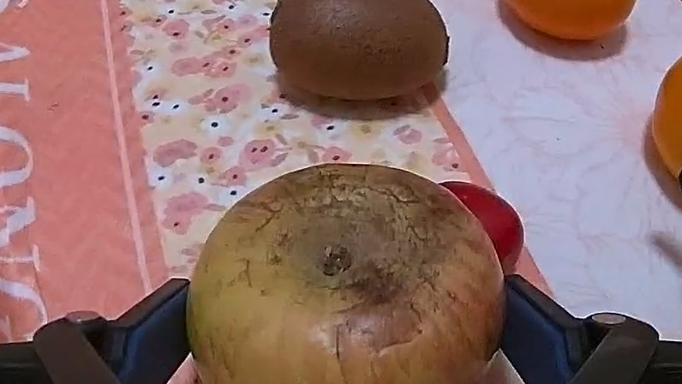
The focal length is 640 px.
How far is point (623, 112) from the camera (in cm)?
23.2
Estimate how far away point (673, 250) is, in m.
0.19
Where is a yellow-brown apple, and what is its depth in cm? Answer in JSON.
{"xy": [343, 309], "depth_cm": 11.4}
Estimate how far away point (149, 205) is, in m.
0.20
